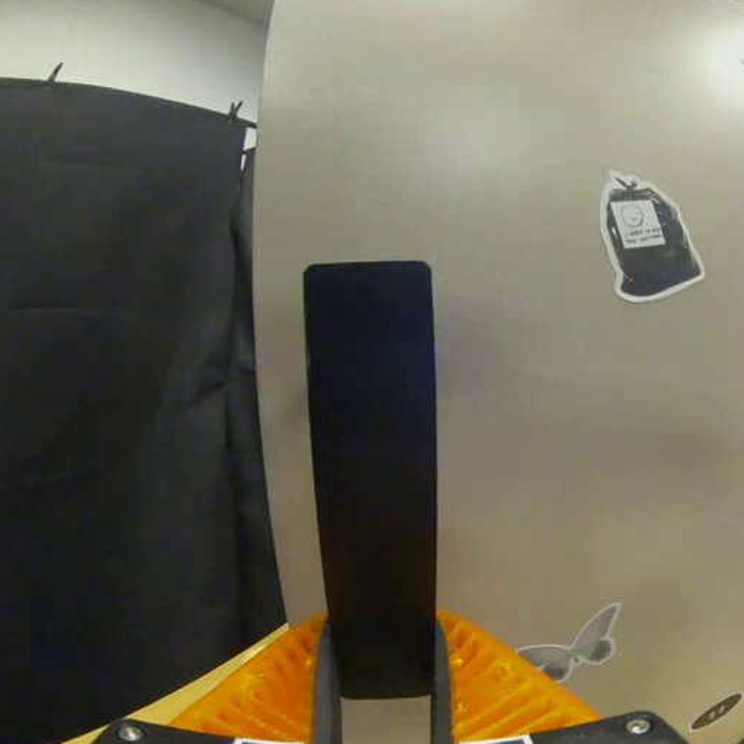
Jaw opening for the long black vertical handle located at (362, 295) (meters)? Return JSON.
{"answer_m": 0.029}
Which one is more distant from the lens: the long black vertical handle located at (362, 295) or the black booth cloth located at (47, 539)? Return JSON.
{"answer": "black booth cloth"}
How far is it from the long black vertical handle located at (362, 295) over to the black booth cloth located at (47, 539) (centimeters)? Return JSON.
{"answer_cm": 97.3}
